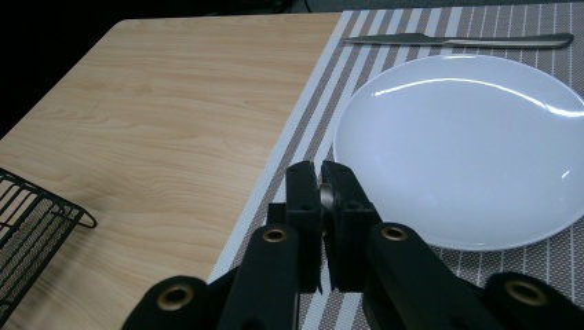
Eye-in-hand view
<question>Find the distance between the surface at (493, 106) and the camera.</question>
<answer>27.3 cm</answer>
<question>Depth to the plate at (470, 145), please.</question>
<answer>26.1 cm</answer>
